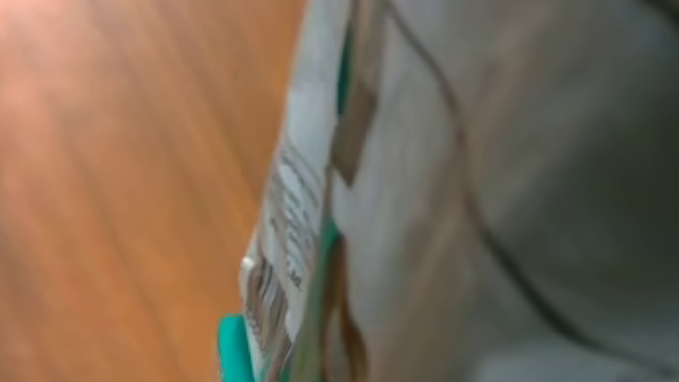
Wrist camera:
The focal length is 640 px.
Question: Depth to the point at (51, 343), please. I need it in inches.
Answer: Approx. 15.4 in

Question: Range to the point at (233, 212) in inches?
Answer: Approx. 18.0 in

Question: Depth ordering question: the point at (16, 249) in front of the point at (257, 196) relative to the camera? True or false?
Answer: True

